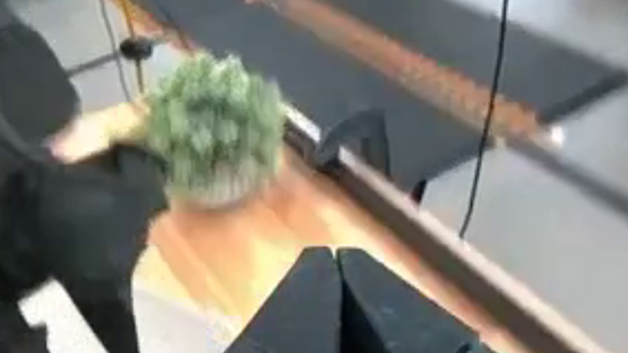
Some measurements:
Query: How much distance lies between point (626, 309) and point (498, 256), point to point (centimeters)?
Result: 30.1 centimeters
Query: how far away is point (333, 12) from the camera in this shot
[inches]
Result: 113.3 inches
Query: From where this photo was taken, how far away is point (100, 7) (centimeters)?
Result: 310.8 centimeters
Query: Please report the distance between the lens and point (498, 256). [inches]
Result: 69.4 inches
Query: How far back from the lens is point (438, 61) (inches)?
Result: 98.4 inches
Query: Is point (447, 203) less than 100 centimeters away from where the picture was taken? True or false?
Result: false
